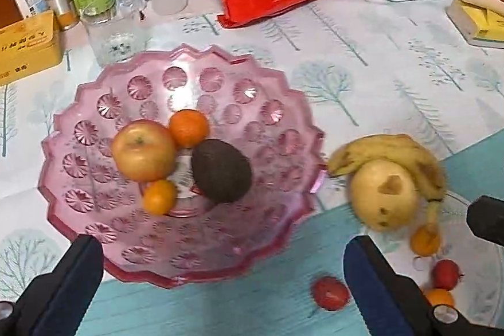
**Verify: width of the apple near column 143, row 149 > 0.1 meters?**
No.

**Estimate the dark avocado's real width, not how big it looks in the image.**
~0.056 meters.

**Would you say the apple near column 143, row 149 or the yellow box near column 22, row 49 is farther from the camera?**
The yellow box.

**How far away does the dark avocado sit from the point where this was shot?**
~0.323 meters.

